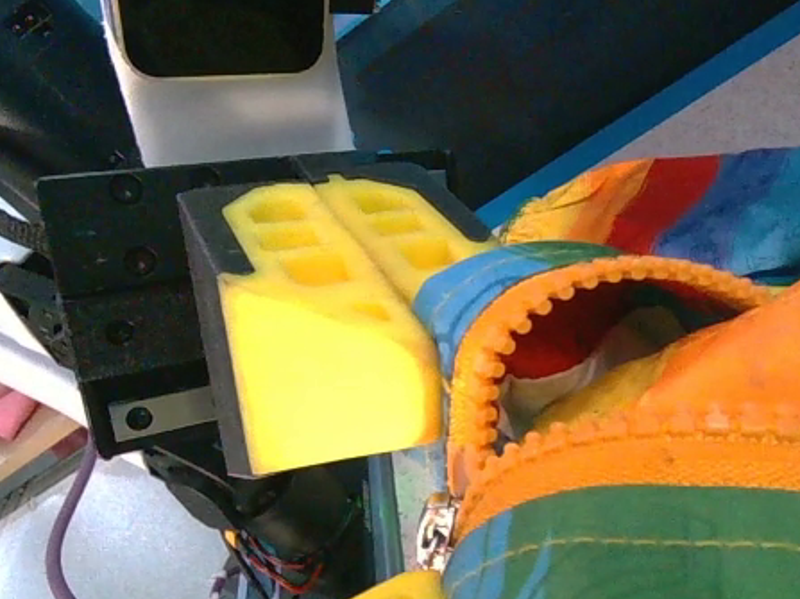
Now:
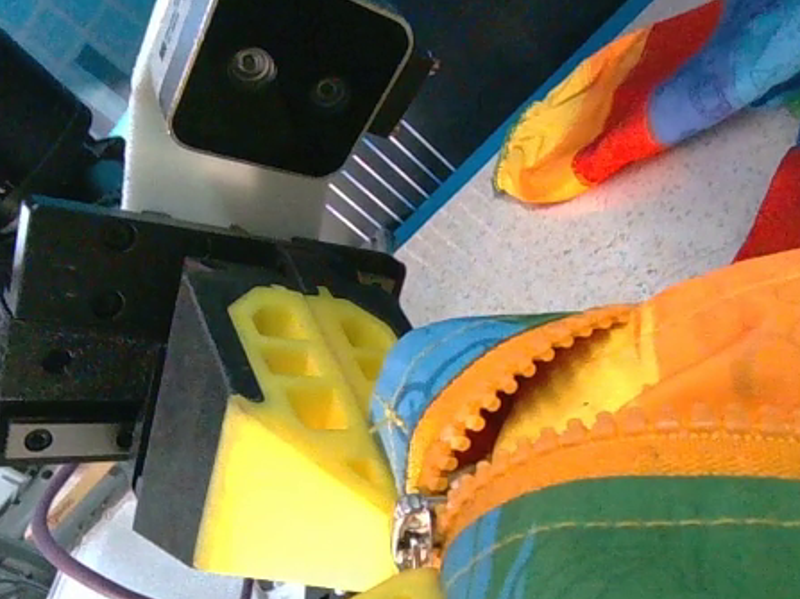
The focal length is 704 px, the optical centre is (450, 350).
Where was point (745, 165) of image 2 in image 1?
hidden
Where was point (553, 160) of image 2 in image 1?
hidden
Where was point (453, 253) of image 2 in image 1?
hidden
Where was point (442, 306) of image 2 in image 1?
hidden
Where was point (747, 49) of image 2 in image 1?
[744, 232]
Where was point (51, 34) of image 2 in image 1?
hidden
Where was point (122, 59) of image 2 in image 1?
hidden
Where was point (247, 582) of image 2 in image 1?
out of view
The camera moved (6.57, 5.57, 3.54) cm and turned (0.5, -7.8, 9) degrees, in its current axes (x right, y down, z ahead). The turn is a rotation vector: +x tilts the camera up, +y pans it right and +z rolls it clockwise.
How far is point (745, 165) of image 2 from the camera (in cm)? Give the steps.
Same point in image 1: hidden, so can't triangulate
Depth ≈ 35.0 cm
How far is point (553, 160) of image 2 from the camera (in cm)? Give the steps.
Same point in image 1: hidden, so can't triangulate
Depth ≈ 46.9 cm
